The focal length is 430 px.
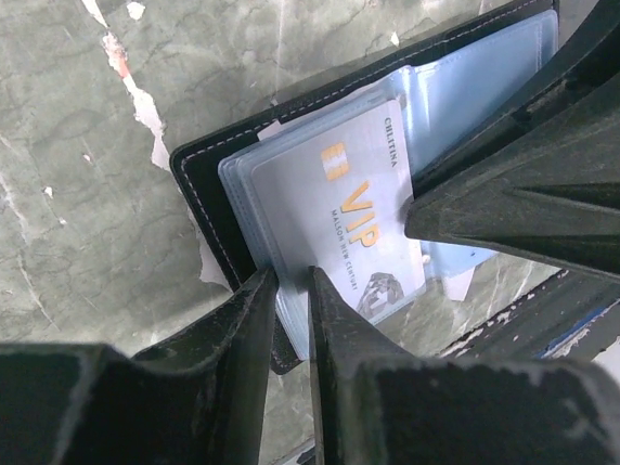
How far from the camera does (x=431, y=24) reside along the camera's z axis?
5.70 inches

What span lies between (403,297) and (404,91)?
0.277ft

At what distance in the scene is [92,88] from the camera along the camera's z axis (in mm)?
107

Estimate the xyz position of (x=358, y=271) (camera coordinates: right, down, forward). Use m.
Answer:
(0.018, 0.015, 0.160)

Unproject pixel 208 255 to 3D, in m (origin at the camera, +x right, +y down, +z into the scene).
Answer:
(-0.034, 0.008, 0.142)

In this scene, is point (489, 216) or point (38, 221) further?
point (489, 216)

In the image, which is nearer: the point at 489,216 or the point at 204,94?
the point at 204,94

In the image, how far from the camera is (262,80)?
126 millimetres

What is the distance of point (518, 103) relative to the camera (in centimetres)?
13.9

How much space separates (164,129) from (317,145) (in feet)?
0.15

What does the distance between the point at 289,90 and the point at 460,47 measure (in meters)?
0.06

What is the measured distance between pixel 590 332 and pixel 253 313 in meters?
0.30

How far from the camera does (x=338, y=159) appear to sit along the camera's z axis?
0.13 m

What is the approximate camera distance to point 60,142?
0.11 metres

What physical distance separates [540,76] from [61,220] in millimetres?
155

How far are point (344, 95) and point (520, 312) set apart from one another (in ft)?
0.62

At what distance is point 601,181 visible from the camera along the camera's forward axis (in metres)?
0.13

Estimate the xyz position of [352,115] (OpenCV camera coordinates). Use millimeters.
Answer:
(13, -36, 130)

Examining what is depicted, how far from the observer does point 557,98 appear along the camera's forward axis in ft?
0.44

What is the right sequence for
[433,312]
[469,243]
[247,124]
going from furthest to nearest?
1. [433,312]
2. [469,243]
3. [247,124]

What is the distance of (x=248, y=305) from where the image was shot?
0.347 feet

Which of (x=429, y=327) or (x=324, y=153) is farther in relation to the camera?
(x=429, y=327)

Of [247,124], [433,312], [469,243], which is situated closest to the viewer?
[247,124]
